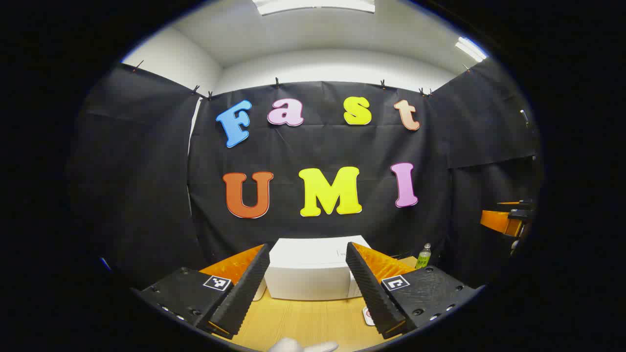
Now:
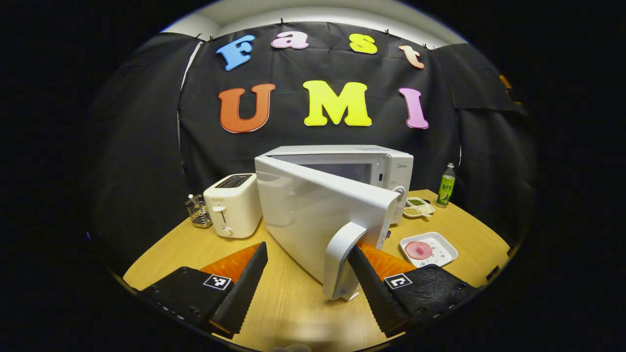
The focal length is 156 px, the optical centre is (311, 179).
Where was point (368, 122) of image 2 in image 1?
[359, 209]
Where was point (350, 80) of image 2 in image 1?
[343, 165]
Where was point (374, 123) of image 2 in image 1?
[364, 209]
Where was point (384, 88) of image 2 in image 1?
[376, 168]
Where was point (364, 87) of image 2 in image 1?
[356, 171]
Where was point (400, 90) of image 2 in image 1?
[392, 167]
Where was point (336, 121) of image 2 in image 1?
[329, 211]
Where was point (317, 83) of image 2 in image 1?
[312, 172]
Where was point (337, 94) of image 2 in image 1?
[330, 183]
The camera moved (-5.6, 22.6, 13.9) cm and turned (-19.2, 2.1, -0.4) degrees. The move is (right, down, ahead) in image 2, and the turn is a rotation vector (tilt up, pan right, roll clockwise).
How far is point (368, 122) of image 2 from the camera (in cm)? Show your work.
Same point in image 1: (359, 209)
Lens distortion: too large to triangulate
Estimated depth ≈ 71.3 cm
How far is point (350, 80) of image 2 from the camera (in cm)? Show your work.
Same point in image 1: (343, 165)
Lens distortion: too large to triangulate
Estimated depth ≈ 65.2 cm
